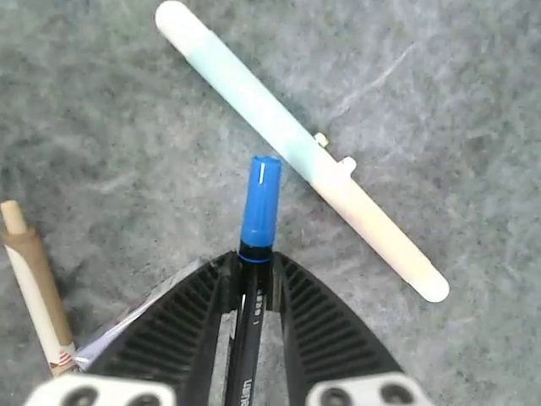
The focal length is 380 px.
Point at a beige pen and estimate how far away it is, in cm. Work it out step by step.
Position in the image: (30, 280)
Opposite edges: (21, 289), (53, 277)
Size in pixels = sqrt((53 - 21)^2 + (289 - 277)^2) = 34 px
Physical size ≈ 1.3 cm
Distance from the camera = focal length * physical size / size in pixels = 380 * 1.3 / 34 = 14.5 cm
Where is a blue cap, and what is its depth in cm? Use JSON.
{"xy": [259, 204], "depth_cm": 12.0}
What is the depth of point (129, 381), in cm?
7.6
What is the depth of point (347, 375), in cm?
8.2
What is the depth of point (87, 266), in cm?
15.5
